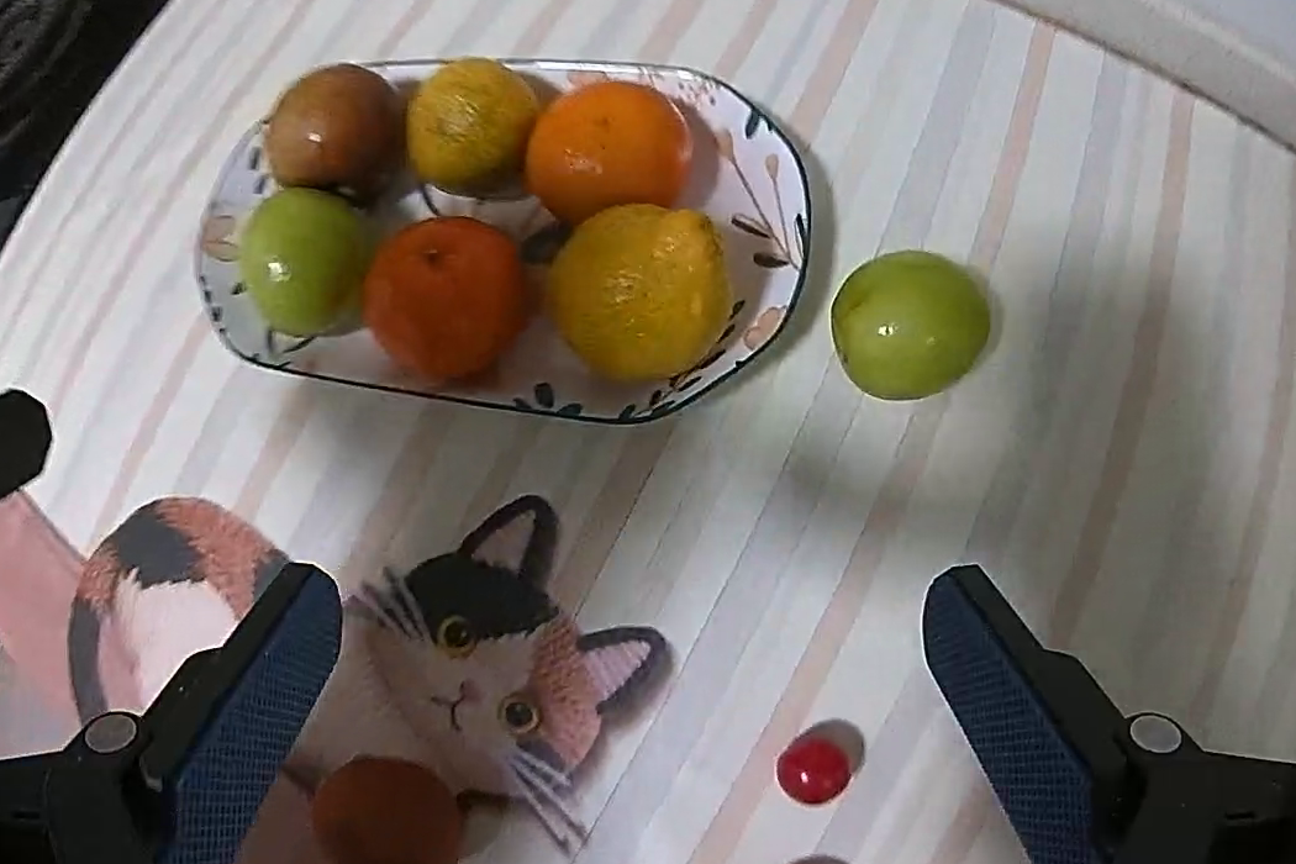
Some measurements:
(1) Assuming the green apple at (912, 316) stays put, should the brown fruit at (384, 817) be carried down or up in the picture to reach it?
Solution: up
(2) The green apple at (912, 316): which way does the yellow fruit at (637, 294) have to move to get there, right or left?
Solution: right
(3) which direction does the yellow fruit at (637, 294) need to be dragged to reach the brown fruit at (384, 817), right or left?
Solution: left
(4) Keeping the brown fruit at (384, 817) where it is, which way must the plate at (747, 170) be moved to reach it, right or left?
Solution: left
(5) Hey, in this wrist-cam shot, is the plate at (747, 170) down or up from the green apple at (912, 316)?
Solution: up
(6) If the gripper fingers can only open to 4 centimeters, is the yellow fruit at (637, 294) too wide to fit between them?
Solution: yes
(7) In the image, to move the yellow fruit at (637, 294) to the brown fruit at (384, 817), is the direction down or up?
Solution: down
